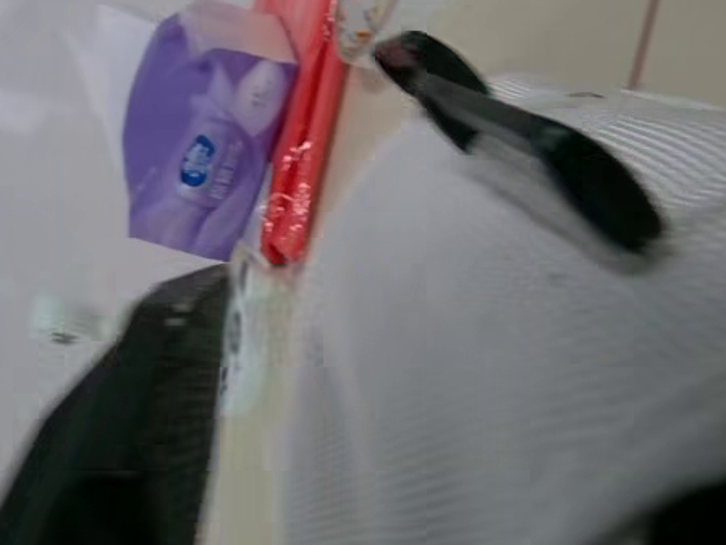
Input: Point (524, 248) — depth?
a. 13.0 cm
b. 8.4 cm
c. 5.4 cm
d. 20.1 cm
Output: b
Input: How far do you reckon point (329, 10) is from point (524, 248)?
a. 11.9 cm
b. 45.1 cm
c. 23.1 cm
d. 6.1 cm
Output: c
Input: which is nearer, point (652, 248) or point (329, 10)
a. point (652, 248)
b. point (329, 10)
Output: a
